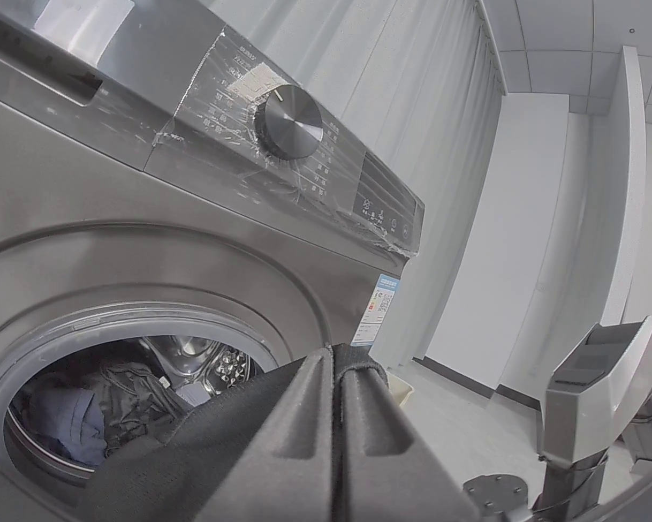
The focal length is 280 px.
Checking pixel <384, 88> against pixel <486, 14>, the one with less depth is pixel <384, 88>.
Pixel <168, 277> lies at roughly 19.6 centimetres from the camera.
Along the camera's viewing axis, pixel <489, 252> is 222.4 centimetres out.
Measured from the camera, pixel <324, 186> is 24.7 centimetres away.
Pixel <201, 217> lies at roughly 18.6 centimetres from the camera.
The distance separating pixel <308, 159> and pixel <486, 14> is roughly 271.1 centimetres.
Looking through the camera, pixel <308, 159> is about 22.7 centimetres away.
